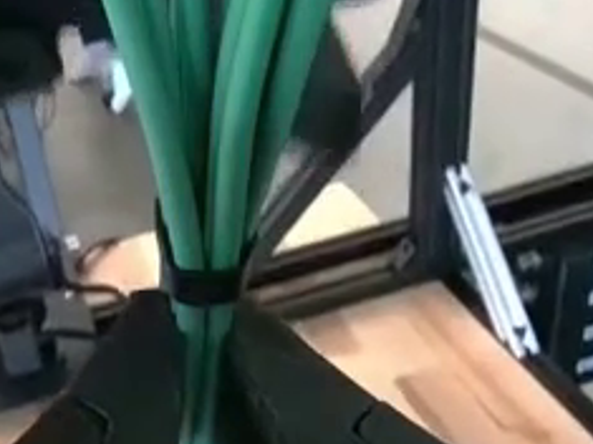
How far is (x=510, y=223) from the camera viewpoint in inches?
31.93

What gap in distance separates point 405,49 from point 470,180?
13.3 centimetres

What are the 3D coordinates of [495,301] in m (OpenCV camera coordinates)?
(0.150, 0.062, 0.686)

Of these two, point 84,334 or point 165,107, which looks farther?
point 84,334

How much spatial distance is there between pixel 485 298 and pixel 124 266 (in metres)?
0.32

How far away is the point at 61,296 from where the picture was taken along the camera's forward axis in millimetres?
668

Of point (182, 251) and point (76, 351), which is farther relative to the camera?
point (76, 351)

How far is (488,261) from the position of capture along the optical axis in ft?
2.26

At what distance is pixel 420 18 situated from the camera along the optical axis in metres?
0.62

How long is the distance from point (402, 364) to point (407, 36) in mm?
252

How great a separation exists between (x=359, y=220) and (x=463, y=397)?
9.24 inches

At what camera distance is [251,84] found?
82 millimetres

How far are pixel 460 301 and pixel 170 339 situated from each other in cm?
66.4

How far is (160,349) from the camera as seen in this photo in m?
0.09

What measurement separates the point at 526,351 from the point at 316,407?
63.1 centimetres

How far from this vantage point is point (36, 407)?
63.2 cm

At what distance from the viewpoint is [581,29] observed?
3.15m

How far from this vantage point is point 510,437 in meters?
0.61

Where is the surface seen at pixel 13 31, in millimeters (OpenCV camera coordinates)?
(-59, -40, 162)

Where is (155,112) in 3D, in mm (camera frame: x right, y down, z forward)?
(-14, -11, 81)

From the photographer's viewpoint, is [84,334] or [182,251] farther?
[84,334]
